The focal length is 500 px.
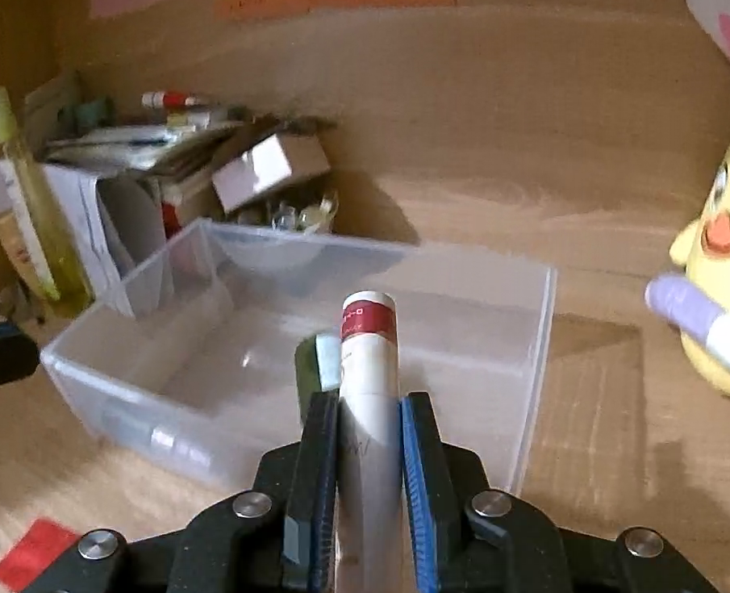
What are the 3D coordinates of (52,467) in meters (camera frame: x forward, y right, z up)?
(0.266, -0.205, -0.113)

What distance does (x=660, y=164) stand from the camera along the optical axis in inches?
12.46

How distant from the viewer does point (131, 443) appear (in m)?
0.269

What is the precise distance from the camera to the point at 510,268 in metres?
0.278

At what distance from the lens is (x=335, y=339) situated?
11.10 inches

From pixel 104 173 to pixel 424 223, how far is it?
0.871 feet

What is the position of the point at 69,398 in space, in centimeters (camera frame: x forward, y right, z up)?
(25.9, -17.8, -6.2)

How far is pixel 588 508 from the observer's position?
0.724 ft

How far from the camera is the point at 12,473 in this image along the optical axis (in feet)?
0.852

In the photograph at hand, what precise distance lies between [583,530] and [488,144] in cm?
28.0

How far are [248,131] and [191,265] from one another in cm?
11.3

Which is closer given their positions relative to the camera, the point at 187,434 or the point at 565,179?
the point at 187,434

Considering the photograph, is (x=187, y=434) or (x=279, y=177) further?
(x=279, y=177)

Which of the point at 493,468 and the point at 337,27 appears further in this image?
the point at 337,27

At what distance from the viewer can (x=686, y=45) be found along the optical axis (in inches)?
10.19

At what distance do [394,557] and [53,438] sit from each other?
0.296 metres

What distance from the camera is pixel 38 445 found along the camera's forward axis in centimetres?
28.2

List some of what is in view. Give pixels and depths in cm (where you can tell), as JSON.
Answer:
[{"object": "dark green bottle", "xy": [314, 369], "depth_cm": 26.5}, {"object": "clear plastic bin", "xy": [522, 332]}, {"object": "wooden desk", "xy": [655, 478], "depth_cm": 22.6}, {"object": "tall yellow-green bottle", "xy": [38, 211], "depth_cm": 35.3}, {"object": "white tube", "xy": [369, 397], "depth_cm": 11.6}]
